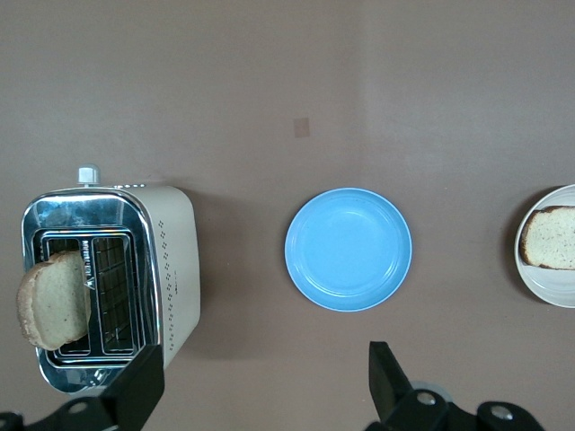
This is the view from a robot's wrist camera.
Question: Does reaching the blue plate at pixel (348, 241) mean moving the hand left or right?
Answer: right

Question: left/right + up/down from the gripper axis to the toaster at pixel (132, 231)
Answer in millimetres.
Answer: left by 167 mm and up by 29 mm

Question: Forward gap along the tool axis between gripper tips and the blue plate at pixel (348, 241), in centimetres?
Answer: 39.8 cm

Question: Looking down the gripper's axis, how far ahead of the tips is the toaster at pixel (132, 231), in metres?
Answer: 0.227 m

